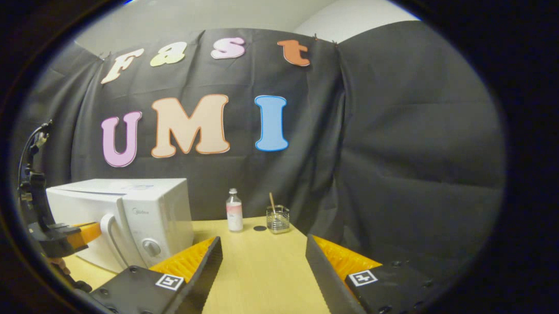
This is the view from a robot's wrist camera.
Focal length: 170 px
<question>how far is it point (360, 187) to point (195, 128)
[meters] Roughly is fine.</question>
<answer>0.87 m</answer>
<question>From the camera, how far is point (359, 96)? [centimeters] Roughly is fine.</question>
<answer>80 cm</answer>
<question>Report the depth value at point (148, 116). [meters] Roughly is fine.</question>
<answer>0.56 m</answer>
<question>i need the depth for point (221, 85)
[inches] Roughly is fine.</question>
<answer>27 in</answer>
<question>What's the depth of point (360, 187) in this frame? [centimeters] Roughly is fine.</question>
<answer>80 cm</answer>
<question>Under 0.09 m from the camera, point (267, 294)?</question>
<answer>no</answer>
